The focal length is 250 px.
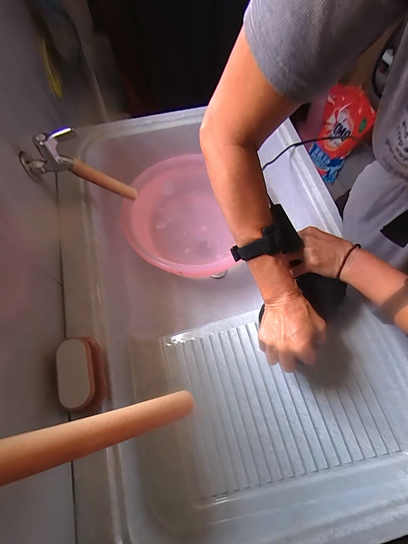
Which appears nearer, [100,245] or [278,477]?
[278,477]

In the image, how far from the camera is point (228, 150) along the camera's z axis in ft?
0.942

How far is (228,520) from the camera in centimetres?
33.1

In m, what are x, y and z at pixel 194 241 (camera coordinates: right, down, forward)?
(-0.025, -0.074, 0.699)

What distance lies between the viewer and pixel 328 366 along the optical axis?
41.7 cm

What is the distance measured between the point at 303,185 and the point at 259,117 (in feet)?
1.205

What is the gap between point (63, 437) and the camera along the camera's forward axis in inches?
5.69

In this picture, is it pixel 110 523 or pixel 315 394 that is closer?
pixel 110 523

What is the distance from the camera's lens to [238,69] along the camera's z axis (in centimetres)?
24.2

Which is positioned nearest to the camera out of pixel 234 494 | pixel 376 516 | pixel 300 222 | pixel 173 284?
pixel 376 516

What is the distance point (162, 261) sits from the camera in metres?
0.560

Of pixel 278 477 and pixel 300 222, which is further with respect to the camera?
pixel 300 222

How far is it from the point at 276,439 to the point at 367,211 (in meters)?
0.394

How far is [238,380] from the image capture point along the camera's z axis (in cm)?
43.9

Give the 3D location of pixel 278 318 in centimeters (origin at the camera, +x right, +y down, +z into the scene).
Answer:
(10.5, 6.8, 33.4)

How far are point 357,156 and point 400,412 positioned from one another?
168.5 centimetres

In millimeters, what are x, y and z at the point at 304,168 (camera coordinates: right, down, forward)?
(226, -221, 588)

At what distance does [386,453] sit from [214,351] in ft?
1.067

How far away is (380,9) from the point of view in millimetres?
178

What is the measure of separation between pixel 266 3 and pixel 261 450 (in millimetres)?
526

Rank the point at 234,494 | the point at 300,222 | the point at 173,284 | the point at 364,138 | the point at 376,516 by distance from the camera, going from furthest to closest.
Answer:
the point at 364,138
the point at 173,284
the point at 300,222
the point at 234,494
the point at 376,516

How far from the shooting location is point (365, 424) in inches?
14.52

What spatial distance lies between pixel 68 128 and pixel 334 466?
700 millimetres
